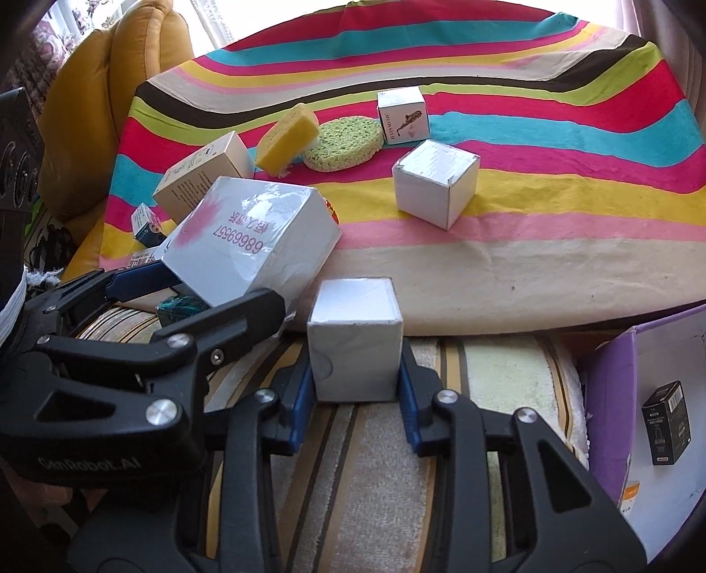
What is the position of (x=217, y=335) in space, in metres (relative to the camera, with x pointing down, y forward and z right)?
(0.019, 0.074, -0.043)

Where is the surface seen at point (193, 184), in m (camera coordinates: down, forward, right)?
(-0.084, 0.210, -0.154)

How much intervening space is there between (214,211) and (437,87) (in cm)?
32.8

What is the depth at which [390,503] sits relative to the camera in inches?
2.60

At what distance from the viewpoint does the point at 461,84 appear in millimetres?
288

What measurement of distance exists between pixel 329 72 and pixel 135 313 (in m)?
0.504

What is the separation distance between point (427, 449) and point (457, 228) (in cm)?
13.2

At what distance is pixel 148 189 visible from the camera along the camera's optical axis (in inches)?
12.25

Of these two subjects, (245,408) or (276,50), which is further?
(276,50)

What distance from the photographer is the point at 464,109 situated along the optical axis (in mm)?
242

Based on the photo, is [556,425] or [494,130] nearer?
[556,425]

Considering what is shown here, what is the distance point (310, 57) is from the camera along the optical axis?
0.434 m

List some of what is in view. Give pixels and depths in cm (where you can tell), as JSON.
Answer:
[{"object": "striped cushion", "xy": [384, 476], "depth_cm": 7.4}, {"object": "open purple box", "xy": [612, 404]}, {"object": "small white cube box", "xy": [355, 340], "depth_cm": 9.1}]

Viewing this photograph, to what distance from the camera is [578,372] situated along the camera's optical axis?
121 millimetres

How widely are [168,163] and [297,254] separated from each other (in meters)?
0.394

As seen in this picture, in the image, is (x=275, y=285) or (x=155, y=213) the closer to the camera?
(x=275, y=285)

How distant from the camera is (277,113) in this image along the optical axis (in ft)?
1.144

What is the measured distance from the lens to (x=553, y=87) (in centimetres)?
25.6
